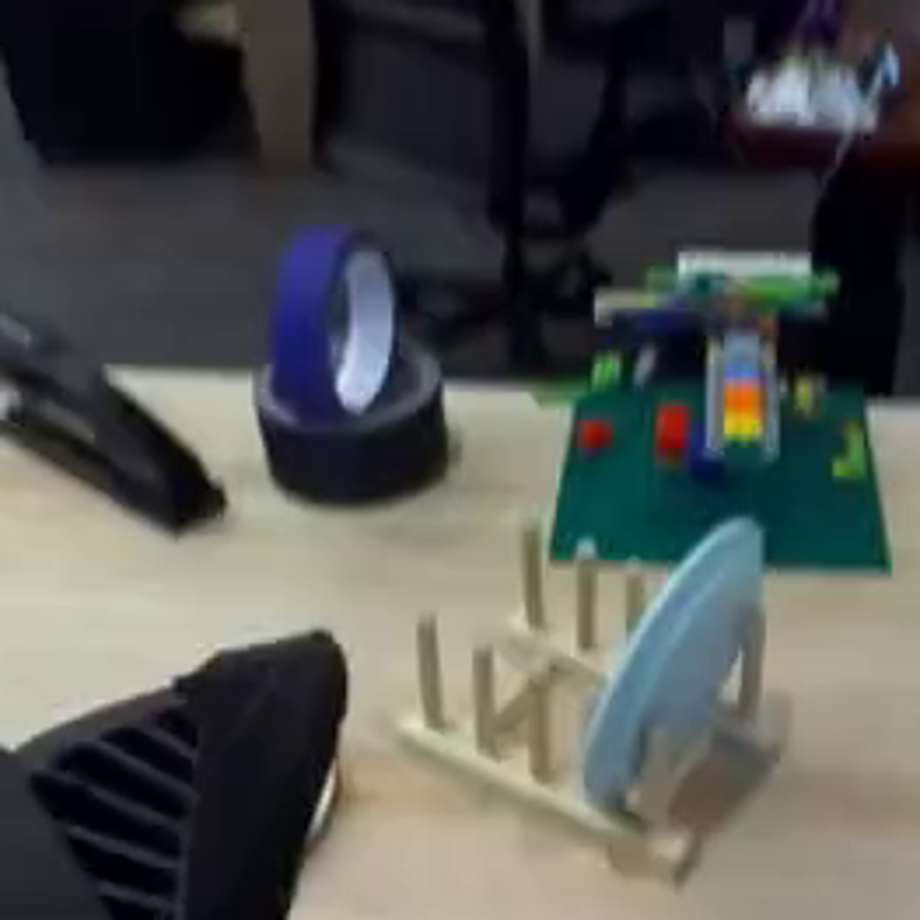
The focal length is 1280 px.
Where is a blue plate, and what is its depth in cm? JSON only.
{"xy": [662, 690], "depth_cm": 41.7}
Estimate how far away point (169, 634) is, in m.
0.561
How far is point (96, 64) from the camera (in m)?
3.148
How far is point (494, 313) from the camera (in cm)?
236.5
